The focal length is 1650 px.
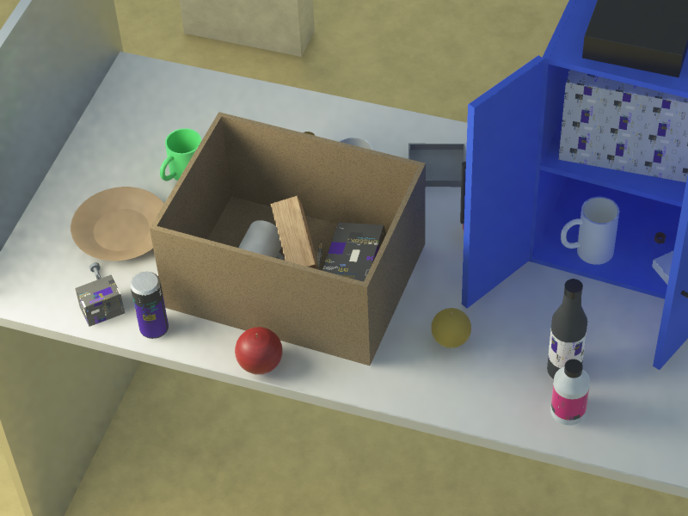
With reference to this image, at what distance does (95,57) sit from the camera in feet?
11.00

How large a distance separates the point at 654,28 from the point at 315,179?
0.73 metres

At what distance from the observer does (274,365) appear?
2.88m

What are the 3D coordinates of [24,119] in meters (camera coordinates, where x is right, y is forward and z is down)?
(-0.598, 3.095, -0.260)

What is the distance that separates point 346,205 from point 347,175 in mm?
86

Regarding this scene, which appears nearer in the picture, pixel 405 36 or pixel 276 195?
pixel 276 195

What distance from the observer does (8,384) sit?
3291 mm

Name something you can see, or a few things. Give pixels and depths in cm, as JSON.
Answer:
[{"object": "bottle", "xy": [570, 393], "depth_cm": 275.5}, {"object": "mug", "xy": [179, 151], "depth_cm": 324.5}]

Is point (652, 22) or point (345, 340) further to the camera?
point (345, 340)

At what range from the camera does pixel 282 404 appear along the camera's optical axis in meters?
3.93

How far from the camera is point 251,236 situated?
301.8 centimetres

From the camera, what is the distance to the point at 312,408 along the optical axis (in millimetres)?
3920

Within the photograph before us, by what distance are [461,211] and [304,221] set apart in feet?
1.00

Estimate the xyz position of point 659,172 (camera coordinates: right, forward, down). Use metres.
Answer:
(0.538, 2.822, -0.146)

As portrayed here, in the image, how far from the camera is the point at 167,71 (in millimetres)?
3423

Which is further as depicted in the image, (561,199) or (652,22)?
(561,199)

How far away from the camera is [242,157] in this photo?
3.09 metres

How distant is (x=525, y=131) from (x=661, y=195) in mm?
261
